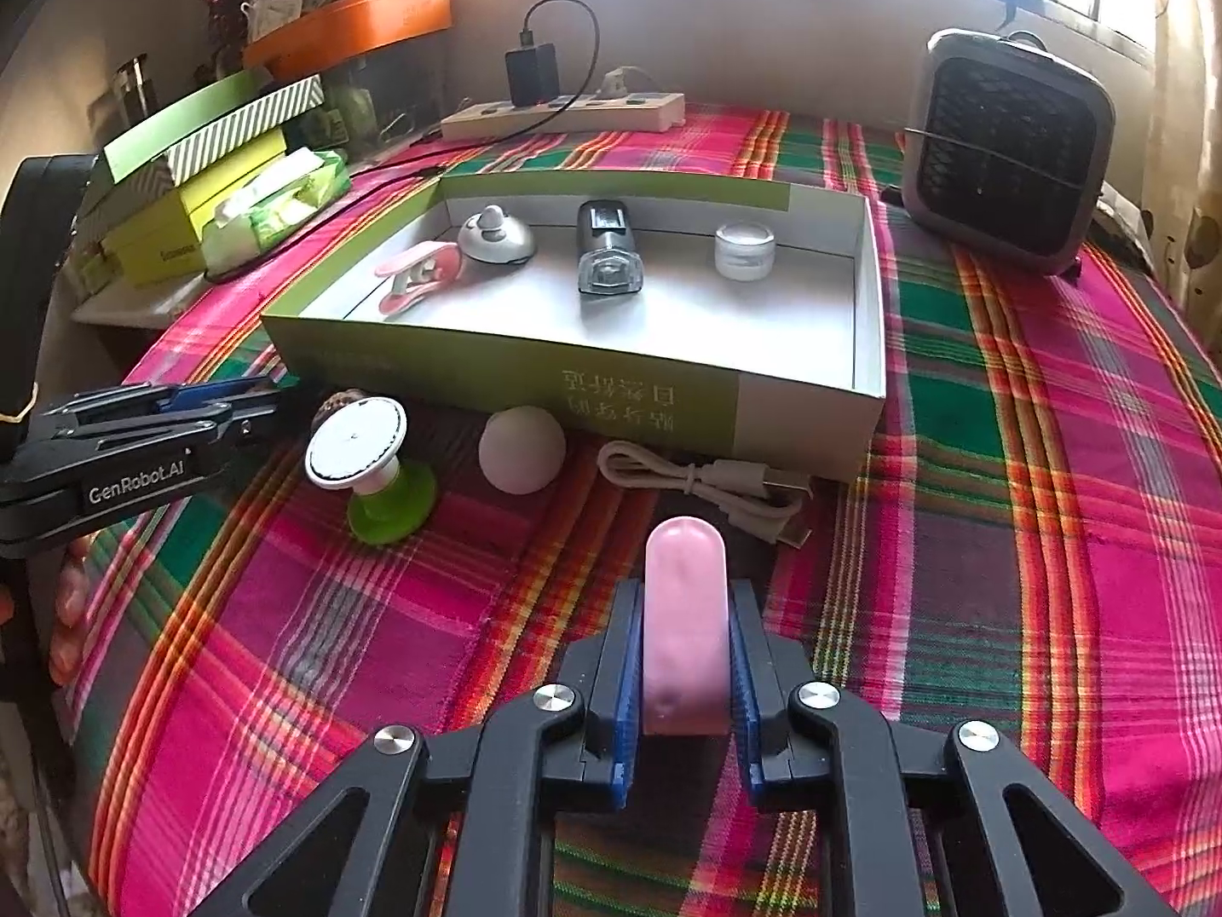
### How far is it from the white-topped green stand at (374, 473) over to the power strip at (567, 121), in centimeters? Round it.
Approximately 44 cm.

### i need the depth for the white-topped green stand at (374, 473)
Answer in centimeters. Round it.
Close to 12 cm.

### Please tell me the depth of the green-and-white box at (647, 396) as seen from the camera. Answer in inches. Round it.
6 in.

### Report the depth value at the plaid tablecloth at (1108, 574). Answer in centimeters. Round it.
The camera is 13 cm from the plaid tablecloth at (1108, 574).

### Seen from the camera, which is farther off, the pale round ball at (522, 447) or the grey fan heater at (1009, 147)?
It's the grey fan heater.

